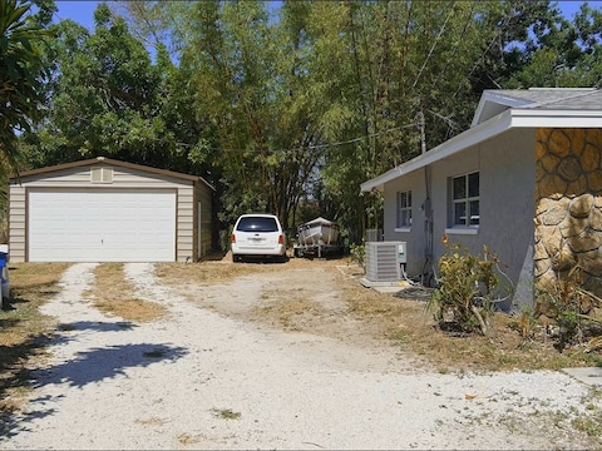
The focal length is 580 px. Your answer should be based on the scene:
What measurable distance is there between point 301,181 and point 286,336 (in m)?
15.7

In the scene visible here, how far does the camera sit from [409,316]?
856 centimetres

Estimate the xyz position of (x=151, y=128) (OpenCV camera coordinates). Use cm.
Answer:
(-566, -367, 2185)

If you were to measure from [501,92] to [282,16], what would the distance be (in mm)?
13772

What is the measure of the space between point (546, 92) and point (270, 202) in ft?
43.8

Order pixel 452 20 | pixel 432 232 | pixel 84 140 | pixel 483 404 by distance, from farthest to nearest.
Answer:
1. pixel 84 140
2. pixel 452 20
3. pixel 432 232
4. pixel 483 404

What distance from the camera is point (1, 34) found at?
4.25 meters

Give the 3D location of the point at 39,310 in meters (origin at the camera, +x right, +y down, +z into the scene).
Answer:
(-4.23, 1.37, 9.31)

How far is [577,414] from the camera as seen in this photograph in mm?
4555

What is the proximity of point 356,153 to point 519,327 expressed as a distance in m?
11.2

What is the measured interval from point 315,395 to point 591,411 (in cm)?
218

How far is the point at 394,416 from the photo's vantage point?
4555mm

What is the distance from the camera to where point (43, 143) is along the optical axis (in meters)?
23.2

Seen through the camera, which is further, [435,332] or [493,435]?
[435,332]

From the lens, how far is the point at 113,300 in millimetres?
10596

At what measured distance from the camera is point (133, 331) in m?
7.81

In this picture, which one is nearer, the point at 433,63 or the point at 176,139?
the point at 433,63

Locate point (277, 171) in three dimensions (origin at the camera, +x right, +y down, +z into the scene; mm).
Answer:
(-864, -2019, 21562)

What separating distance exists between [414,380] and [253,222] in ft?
41.3

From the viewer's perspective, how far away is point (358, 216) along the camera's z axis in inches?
802

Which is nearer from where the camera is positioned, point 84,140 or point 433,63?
point 433,63

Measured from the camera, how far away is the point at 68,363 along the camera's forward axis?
6030mm

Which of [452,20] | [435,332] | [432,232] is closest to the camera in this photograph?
[435,332]
